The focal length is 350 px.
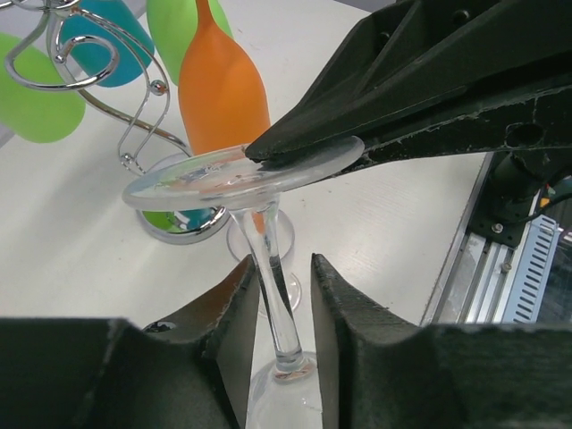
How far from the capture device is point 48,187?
21.29 inches

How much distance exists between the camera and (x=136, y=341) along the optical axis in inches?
1.47

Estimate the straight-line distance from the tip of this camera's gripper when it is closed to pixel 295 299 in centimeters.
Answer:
32.2

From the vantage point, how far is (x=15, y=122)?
0.334 metres

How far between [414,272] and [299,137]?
41.2cm

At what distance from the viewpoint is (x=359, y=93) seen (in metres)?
0.111

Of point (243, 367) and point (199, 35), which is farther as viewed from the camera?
point (199, 35)

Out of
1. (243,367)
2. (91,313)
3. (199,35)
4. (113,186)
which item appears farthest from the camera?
(113,186)

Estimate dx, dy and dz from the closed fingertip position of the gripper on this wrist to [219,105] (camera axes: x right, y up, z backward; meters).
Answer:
(-0.054, 0.108, -0.132)

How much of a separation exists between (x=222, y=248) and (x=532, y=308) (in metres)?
0.416

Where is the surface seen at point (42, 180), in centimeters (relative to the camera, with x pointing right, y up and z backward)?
(-38.4, 5.8, -54.6)

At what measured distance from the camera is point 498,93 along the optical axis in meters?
0.098

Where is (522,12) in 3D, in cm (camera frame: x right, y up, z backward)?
(5.7, 5.0, -8.4)

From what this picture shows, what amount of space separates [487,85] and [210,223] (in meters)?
0.431

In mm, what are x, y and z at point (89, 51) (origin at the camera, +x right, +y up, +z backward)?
(-197, 167, -347)

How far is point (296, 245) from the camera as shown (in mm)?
490

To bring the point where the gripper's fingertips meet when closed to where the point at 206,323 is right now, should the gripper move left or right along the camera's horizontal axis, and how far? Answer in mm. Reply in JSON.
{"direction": "left", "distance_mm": 17}

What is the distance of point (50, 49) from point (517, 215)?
1.879ft

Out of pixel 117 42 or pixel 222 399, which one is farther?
pixel 117 42

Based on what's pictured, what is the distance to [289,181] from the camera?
10.4cm

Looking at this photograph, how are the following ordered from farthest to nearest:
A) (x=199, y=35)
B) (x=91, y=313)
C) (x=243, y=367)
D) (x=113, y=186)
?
(x=113, y=186), (x=91, y=313), (x=199, y=35), (x=243, y=367)

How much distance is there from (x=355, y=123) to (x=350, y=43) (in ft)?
0.158

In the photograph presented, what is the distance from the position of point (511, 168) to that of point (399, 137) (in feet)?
1.495

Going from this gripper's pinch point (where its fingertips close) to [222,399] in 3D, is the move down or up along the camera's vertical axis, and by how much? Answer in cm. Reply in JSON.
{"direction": "down", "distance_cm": 1.7}

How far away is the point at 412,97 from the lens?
0.099 meters

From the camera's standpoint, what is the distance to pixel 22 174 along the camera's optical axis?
55.2cm

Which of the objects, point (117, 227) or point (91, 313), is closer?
point (91, 313)
